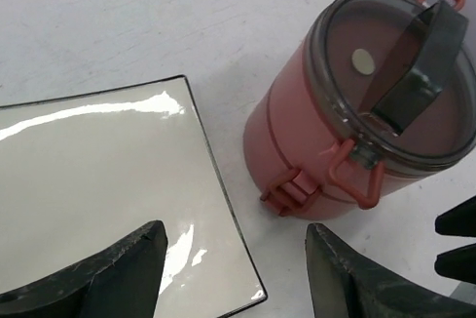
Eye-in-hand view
**Question:** How far apart are the jaw tips and the lunch box near (372, 137), in inches? No need to be exact.
**Answer:** 5 in.

**Question:** how much further does the gripper need to advance to be level with the glossy square plate near (71, 195)
Report lengths in inches. No need to be exact.
**Answer:** 4 in.

**Question:** Should you shift left or right to be lined up with the glossy square plate near (71, 195)?
**Answer:** Left.

